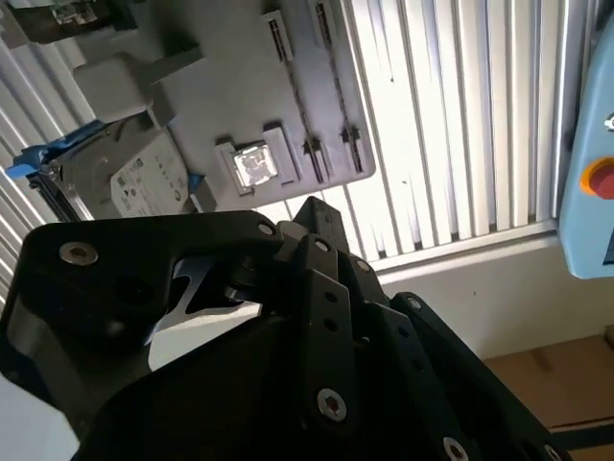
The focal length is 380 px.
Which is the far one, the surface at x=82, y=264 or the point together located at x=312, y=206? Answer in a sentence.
Comparing the point together located at x=312, y=206 and the surface at x=82, y=264, the more distant object is the point together located at x=312, y=206.

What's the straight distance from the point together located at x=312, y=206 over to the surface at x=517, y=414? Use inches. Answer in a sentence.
The distance of the point together located at x=312, y=206 from the surface at x=517, y=414 is about 3.8 inches.

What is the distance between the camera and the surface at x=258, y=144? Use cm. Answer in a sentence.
From where the picture was taken, the surface at x=258, y=144 is about 34.3 centimetres away.

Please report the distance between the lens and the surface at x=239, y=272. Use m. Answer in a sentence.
The estimated depth of the surface at x=239, y=272 from the camera is 0.105 metres.

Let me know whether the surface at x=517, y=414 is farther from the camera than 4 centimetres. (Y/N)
Y

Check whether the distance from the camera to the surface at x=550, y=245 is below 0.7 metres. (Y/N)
Y

